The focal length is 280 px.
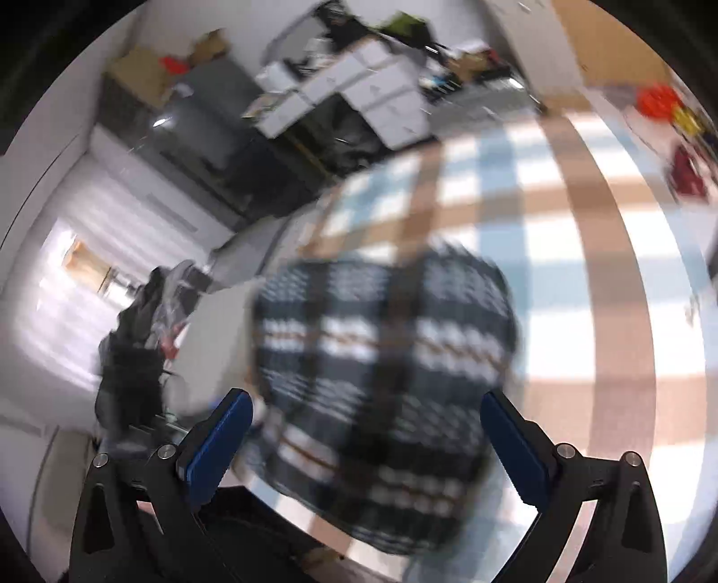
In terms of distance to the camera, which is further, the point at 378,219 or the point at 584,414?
the point at 378,219

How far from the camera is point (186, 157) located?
1.856m

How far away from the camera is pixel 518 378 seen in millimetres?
222

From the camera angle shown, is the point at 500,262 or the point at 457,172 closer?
the point at 500,262

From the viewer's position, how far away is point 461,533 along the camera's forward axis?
176mm

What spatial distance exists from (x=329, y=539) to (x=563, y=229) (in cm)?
45.6

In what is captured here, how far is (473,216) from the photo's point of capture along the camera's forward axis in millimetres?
342

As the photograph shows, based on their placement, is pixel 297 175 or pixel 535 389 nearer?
pixel 535 389

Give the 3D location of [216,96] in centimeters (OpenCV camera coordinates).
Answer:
(-100.9, -143.4, 123.0)

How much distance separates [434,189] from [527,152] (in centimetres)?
17.5

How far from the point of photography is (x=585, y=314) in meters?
0.203

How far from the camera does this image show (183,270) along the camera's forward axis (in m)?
1.565

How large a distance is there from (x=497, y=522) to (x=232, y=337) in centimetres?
58.3

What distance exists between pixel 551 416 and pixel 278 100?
6.026ft

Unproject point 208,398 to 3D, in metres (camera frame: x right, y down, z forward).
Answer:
(-0.334, 0.185, 0.497)

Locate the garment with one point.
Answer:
(386, 372)

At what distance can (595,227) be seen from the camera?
0.737ft

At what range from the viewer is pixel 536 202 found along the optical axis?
28.9 cm
